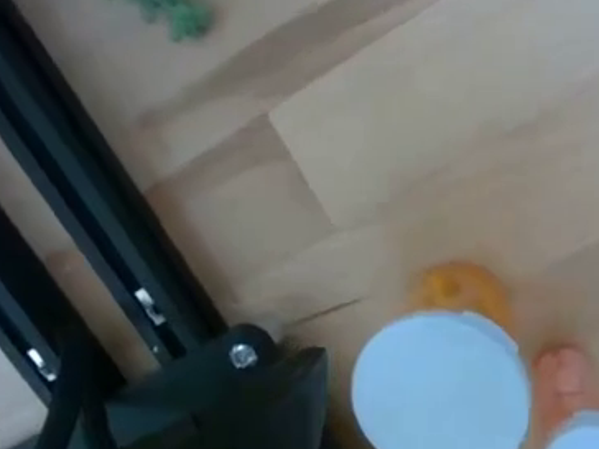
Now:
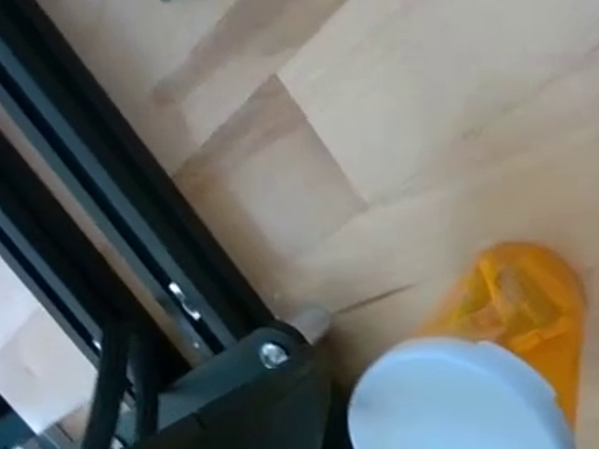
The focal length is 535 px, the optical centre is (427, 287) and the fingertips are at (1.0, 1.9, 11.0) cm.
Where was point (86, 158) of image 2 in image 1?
[68, 167]
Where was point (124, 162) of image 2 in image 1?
[100, 174]
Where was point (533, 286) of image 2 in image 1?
[477, 293]
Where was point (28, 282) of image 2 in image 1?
out of view
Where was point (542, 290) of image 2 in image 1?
[483, 296]
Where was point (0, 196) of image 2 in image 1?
out of view
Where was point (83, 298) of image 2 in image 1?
[24, 303]
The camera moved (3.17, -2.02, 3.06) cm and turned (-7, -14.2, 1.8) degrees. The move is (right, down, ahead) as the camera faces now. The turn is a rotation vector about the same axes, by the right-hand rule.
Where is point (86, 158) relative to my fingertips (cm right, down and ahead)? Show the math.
Match in image 1: (68, 167)
Lens distortion: small
Without the rotation = (68, 167) rotated by (7, 14.2, -1.8) degrees = (224, 124)
Disparity in x = 224 - 86 = 138 px
Pixels from centre = 224 - 427 = -203 px
Depth = (focal length × move right - pixels from centre × move ahead) / disparity = (535 × 3.17 - (-203) × 3.06) / 138 = (1695.95 - (-621.18)) / 138 = 2317.13 / 138 = 16.8 cm
Right of the camera ≈ -10.9 cm
Down from the camera ≈ -4.1 cm
From the fingertips = (right, down, depth) - fingertips = (-10.9, -4.1, 16.8) - (1.0, 1.9, 11.0) = (-11.9, -6.0, 5.8) cm
Between the fingers? no
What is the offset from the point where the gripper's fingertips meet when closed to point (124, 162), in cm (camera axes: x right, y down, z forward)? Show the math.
Match in image 1: (100, 174)
Lens distortion: small
Without the rotation = (100, 174) rotated by (7, 14.2, -1.8) degrees = (250, 128)
Disparity in x = 250 - 124 = 126 px
Pixels from centre = 250 - 427 = -177 px
Depth = (focal length × move right - pixels from centre × move ahead) / disparity = (535 × 3.17 - (-177) × 3.06) / 126 = (1695.95 - (-541.62)) / 126 = 2237.57 / 126 = 17.8 cm
Right of the camera = (x - centre x) × depth / focal length = (124 - 427) × 17.8 / 535 = -10.1 cm
Down from the camera = (y - centre y) × depth / focal length = (162 - 287) × 17.8 / 535 = -4.2 cm
From the fingertips = (right, down, depth) - fingertips = (-10.1, -4.2, 17.8) - (1.0, 1.9, 11.0) = (-11.1, -6.1, 6.8) cm
Between the fingers? no
